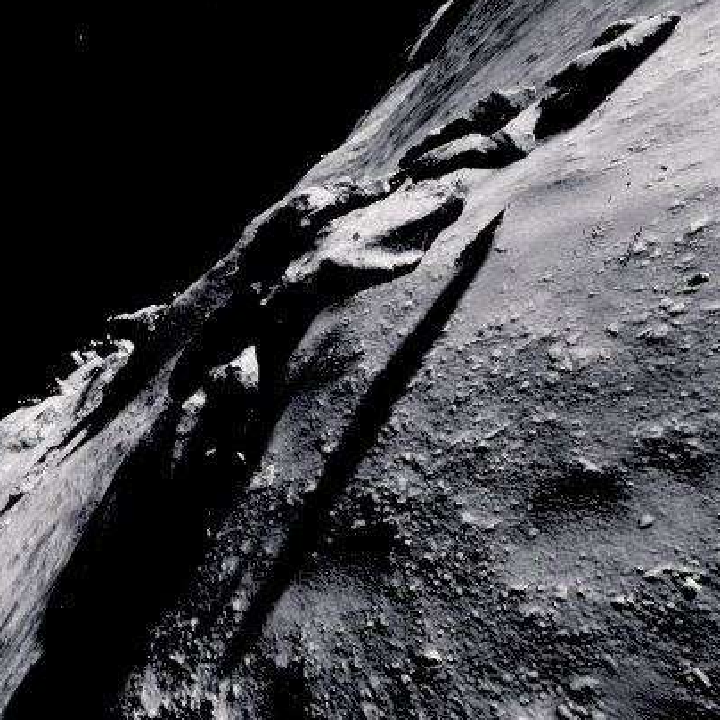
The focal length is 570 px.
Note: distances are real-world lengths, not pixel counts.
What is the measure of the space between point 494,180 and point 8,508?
135 feet

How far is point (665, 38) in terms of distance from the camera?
19.3 feet

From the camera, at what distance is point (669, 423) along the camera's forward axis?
2660 millimetres

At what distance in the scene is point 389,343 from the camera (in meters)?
4.89

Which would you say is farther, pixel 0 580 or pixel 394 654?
pixel 0 580

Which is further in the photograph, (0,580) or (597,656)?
(0,580)

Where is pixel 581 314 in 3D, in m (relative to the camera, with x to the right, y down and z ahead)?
(1.24, -0.23, 3.46)

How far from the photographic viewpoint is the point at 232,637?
383cm

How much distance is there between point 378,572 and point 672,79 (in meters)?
4.38

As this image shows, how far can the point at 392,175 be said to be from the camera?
8.82 meters

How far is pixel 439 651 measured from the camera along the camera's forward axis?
2.67 m

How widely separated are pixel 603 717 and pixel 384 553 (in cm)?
150

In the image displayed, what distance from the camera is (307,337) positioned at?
631 centimetres

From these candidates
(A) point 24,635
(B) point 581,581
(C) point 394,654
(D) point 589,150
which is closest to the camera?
(B) point 581,581

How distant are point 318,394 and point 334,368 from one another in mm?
303

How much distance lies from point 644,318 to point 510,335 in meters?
0.82

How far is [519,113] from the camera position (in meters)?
8.00

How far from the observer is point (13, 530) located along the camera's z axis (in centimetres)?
3020

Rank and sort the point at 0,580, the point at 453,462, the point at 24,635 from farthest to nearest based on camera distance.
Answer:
1. the point at 0,580
2. the point at 24,635
3. the point at 453,462

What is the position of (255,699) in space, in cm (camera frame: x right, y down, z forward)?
(-66, 214, 329)

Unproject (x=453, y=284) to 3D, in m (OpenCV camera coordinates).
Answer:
(0.71, -0.56, 4.76)

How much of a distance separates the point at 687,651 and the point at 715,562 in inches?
13.7

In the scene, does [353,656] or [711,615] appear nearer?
[711,615]
